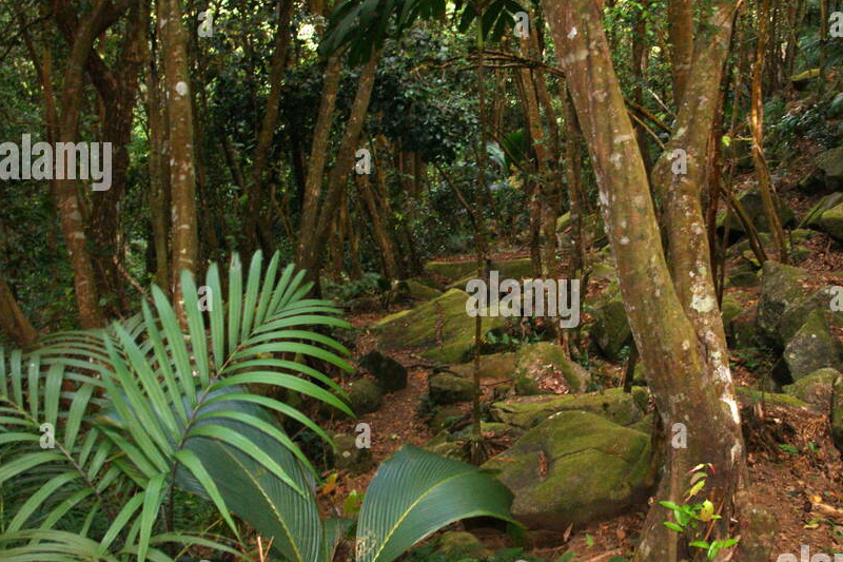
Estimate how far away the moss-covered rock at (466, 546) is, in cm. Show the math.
Edge pixels: (436, 544), (489, 551)
True span ≈ 30.5 cm
Span in pixels = √((489 - 436)² + (551 - 544)²) = 53 px
Focal length ≈ 870 px
Distance from the camera = focal length × true span / span in pixels = 870 × 30.5 / 53 = 500.7 cm
